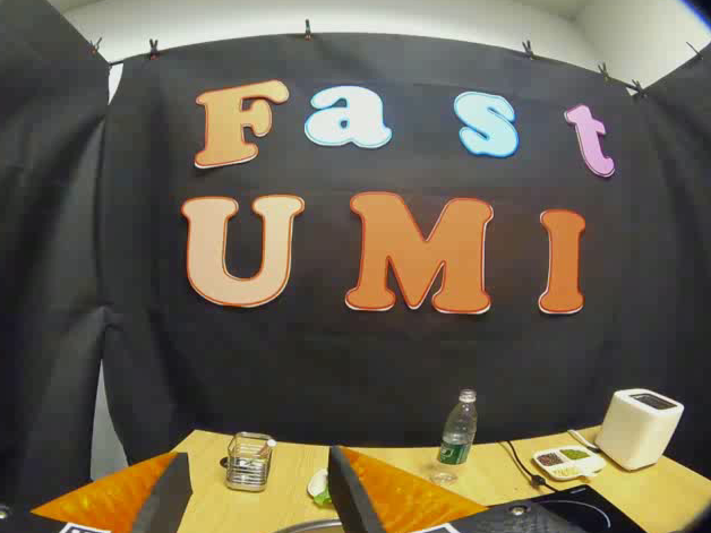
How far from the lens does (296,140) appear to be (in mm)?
909

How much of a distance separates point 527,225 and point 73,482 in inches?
54.65

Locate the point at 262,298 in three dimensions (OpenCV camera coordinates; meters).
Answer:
(-0.228, 0.089, 0.866)

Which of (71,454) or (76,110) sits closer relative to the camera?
(71,454)

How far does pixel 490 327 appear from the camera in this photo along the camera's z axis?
846mm

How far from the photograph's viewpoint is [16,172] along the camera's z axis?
51.5cm

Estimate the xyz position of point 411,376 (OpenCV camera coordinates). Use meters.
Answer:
(0.147, 0.297, 0.843)

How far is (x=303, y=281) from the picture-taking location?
0.87 m

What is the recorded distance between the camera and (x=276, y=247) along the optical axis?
87.7 centimetres

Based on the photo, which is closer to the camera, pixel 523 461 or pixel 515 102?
pixel 523 461

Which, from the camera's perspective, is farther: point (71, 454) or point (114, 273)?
point (114, 273)

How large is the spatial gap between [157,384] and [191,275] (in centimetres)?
36.6

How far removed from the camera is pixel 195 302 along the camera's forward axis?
0.87 m

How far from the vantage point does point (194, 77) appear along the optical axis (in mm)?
914

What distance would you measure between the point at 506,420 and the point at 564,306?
0.36m

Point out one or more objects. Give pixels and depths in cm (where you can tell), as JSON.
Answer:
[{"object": "water bottle", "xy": [459, 435]}, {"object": "small wire holder", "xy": [249, 461]}, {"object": "black induction cooktop", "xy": [582, 514]}, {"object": "wooden table", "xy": [214, 529], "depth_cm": 36.3}, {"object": "white appliance", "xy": [640, 427]}]

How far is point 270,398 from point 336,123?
84.0 cm

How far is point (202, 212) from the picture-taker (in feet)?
2.90
